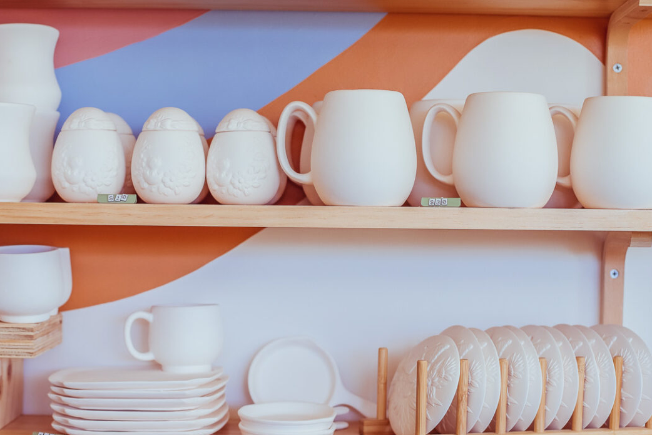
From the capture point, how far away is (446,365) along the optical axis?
1.10 metres

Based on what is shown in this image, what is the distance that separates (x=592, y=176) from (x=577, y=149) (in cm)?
5

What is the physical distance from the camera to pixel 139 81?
4.27 feet

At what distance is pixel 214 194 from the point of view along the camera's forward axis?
1113mm

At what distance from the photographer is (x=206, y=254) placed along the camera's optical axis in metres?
1.30

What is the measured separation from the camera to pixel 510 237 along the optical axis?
4.35 ft

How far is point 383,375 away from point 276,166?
0.39 m

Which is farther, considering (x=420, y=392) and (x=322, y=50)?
(x=322, y=50)

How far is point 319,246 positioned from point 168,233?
27 centimetres

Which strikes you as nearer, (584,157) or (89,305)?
(584,157)

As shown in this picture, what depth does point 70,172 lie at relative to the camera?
1081 millimetres

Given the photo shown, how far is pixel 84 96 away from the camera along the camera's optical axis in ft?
4.27

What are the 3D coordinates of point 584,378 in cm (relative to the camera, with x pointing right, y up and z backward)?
(39, -25, -116)

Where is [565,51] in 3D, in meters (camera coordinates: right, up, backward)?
(0.41, 0.29, -1.33)

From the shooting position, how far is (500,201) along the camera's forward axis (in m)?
1.06

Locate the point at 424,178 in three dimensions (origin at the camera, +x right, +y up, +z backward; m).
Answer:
(0.15, 0.06, -1.15)

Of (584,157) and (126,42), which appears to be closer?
(584,157)

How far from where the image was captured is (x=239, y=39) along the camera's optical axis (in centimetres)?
130

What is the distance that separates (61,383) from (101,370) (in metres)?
0.13

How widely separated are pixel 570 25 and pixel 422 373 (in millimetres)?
676

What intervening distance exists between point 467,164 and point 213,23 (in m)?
0.53
